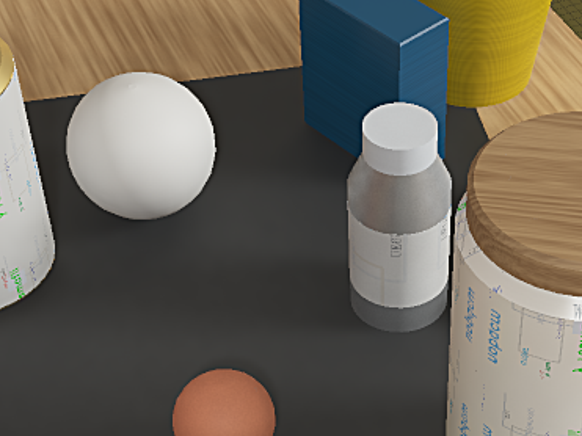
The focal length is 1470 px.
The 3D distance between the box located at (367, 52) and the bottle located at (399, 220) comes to 11.1 cm.
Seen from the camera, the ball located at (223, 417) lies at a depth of 55.6 cm.
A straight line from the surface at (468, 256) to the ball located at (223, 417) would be 13.3 cm long.
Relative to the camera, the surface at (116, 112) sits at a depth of 65.3 cm.
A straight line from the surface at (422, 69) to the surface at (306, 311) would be 12.3 cm long.
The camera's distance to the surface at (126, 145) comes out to 65.0 cm.
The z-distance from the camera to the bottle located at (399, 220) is 59.1 cm.
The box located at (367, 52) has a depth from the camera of 67.2 cm.
